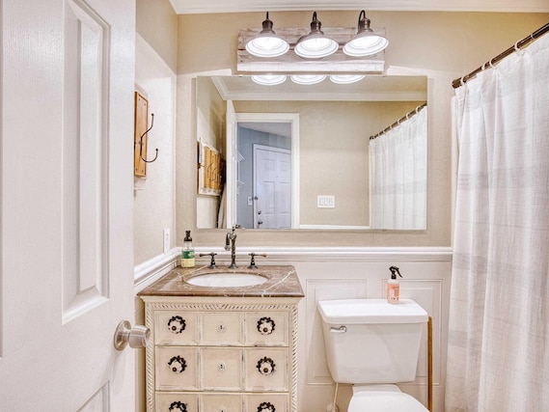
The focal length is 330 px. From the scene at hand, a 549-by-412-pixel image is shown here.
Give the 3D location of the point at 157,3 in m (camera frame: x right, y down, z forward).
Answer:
(-0.56, -0.97, 1.57)

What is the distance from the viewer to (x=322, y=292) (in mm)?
1826

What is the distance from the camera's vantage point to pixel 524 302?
4.15 ft

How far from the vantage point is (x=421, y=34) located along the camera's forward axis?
1846mm

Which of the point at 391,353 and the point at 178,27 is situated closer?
the point at 391,353

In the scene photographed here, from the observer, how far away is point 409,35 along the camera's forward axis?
1848mm

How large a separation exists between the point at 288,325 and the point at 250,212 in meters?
0.72

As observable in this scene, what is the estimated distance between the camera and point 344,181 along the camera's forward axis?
6.13ft

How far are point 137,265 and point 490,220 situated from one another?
155 cm

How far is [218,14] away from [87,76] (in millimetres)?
1540

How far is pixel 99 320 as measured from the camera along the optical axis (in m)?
0.61

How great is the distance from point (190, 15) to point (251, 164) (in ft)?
2.99

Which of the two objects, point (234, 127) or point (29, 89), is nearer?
point (29, 89)

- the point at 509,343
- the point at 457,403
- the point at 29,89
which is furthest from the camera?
the point at 457,403

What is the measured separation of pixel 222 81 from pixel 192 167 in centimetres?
52

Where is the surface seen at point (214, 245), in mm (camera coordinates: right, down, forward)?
(-345, 228, 1886)

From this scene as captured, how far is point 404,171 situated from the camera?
1882 millimetres

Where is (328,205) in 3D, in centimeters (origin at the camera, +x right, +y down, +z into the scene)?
(31, -1, 187)

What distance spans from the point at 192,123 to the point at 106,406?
153cm

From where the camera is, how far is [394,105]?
6.14 feet

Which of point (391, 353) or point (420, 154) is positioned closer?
point (391, 353)

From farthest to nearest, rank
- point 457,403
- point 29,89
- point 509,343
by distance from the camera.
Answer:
point 457,403, point 509,343, point 29,89

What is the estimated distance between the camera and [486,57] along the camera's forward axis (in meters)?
1.84
